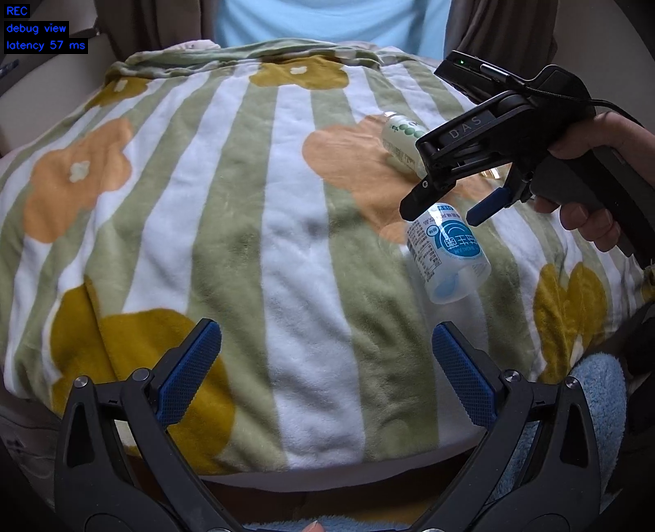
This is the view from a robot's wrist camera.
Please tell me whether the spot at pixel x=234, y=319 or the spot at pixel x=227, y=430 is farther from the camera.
I'd go with the spot at pixel x=234, y=319.

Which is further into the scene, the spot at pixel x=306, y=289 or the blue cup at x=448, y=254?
Farther: the spot at pixel x=306, y=289

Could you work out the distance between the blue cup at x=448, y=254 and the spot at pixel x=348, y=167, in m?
0.190m

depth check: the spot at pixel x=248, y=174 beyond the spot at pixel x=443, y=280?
yes

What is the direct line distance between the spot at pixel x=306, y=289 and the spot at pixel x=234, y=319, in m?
roughly 0.068m

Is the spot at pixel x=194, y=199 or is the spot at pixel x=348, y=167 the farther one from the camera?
Looks like the spot at pixel x=348, y=167.

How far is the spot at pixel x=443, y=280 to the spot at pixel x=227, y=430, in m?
My estimate is 0.203m.

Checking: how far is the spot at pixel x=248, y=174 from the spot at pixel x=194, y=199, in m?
Roughly 0.076m.

